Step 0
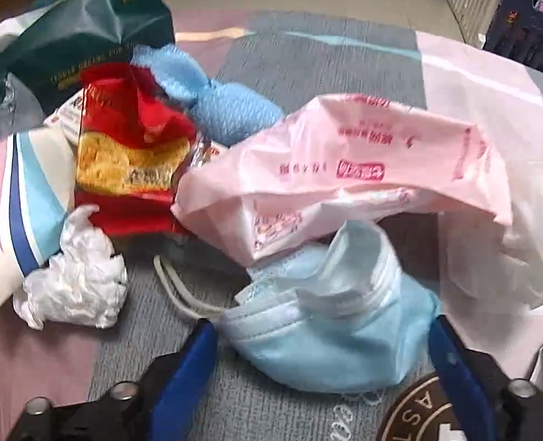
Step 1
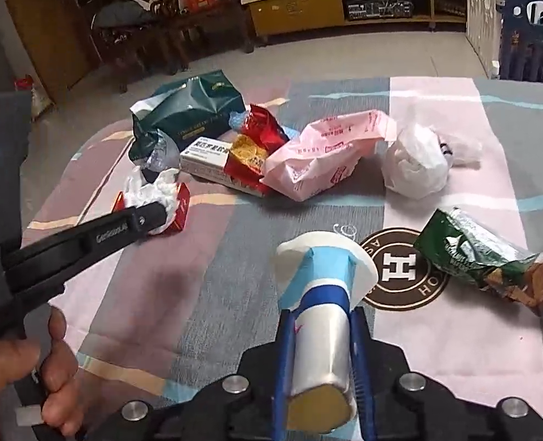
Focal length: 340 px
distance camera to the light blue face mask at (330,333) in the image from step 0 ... 4.1 inches.
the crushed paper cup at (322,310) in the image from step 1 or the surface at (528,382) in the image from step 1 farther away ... The surface at (528,382) in the image from step 1.
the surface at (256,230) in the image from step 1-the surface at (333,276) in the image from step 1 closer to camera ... The surface at (333,276) in the image from step 1.
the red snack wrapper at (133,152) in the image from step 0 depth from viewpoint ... 5.6 inches.
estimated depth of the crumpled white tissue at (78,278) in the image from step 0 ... 4.9 inches.
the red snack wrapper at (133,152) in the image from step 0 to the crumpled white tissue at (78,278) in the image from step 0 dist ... 2.4 inches.
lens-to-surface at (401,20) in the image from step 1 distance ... 70.7 inches.
